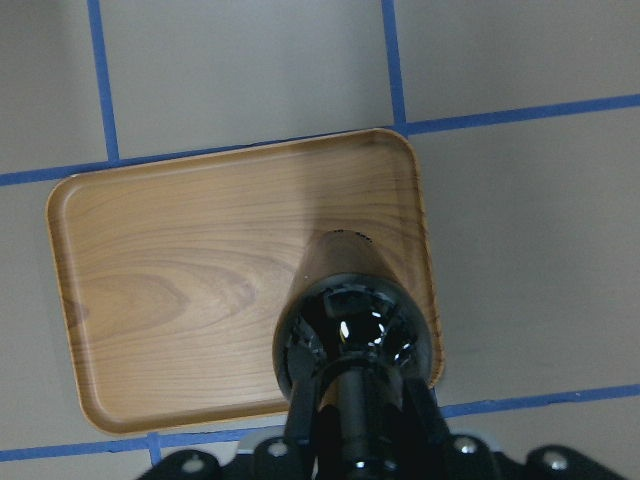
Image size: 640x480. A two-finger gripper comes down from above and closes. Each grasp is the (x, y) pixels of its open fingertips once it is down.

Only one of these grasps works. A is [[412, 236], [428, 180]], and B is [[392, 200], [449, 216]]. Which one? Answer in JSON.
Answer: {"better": "B", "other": "slips"}

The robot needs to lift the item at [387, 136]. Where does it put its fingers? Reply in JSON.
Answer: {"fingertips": [[390, 199], [445, 161]]}

